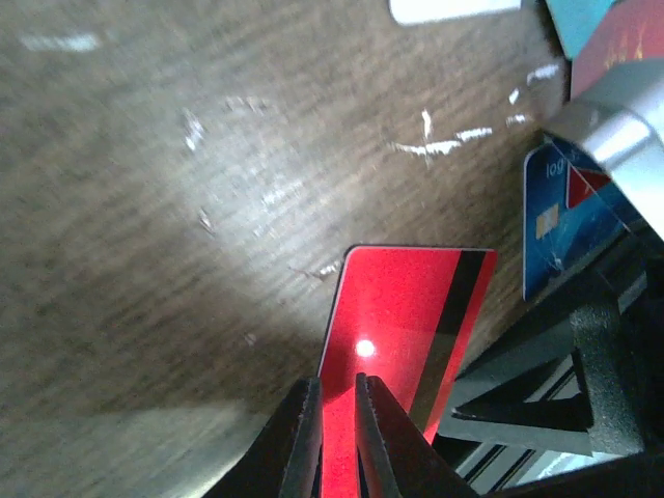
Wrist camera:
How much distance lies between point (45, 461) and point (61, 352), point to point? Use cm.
2.1

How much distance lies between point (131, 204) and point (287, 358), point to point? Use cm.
4.6

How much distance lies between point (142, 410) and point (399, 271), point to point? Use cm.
6.1

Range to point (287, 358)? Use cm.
8.9

